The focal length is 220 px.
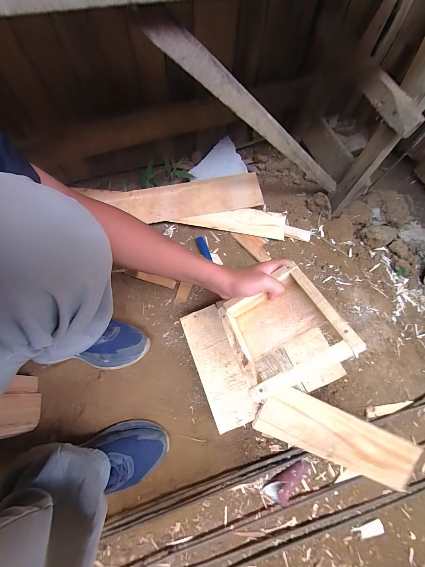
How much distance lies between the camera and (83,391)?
1.608 ft

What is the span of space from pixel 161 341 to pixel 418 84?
796 millimetres

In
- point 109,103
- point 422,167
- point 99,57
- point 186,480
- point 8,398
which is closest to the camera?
point 8,398

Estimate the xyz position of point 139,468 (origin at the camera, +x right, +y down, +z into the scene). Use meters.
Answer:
(-0.144, 0.365, 0.431)

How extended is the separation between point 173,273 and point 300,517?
1.948ft

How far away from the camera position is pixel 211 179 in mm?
756

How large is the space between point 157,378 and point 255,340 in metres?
0.276

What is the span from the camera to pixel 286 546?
1.503 ft

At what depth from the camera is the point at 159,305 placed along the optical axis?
2.060ft

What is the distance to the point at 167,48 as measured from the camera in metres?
0.280

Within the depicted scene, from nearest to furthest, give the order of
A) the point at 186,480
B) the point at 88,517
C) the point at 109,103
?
the point at 88,517 → the point at 186,480 → the point at 109,103

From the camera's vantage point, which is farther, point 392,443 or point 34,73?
point 34,73

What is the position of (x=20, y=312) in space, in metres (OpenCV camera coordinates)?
(-0.137, 0.021, 0.155)

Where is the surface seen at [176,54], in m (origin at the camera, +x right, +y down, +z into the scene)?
(-0.047, -0.295, 0.288)

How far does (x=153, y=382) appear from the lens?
1.647 feet

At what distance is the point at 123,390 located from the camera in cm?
49.5

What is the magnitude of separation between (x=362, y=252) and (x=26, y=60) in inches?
41.00

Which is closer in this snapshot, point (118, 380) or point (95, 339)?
point (95, 339)

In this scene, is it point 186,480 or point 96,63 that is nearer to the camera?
point 186,480

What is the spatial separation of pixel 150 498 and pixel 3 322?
521mm

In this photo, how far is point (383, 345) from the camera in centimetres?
54.4

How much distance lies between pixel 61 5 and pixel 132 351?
19.98 inches

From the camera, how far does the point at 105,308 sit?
38.8 cm
